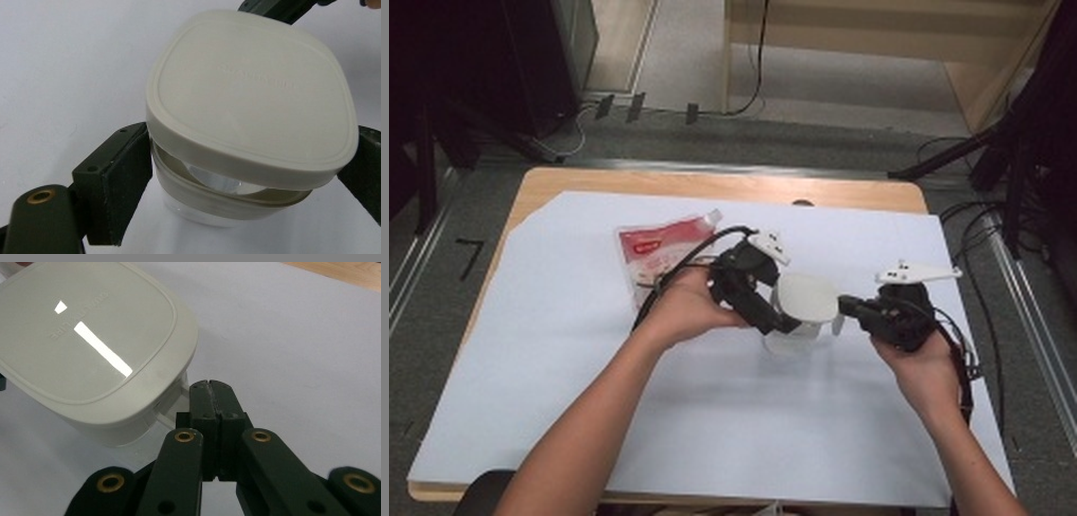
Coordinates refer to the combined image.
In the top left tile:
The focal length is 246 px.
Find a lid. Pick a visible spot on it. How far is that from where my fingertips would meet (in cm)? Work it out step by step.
Where the fingertips would meet: pixel (242, 137), depth: about 11.2 cm
Lid: pixel (252, 94), depth: about 7.8 cm
Forward = object depth - fingertip depth = 7.8 - 11.2 = -3.4 cm
Right of the fingertips: about 0.0 cm
Down from the fingertips: about -1.4 cm
Total distance = sqrt(forward^2 + right^2 + down^2) = sqrt((-3.4)^2 + 0.0^2 + (-1.4)^2) = 3.7 cm
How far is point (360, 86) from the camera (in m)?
0.256
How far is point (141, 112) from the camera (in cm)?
21.2
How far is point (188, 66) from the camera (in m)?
0.081
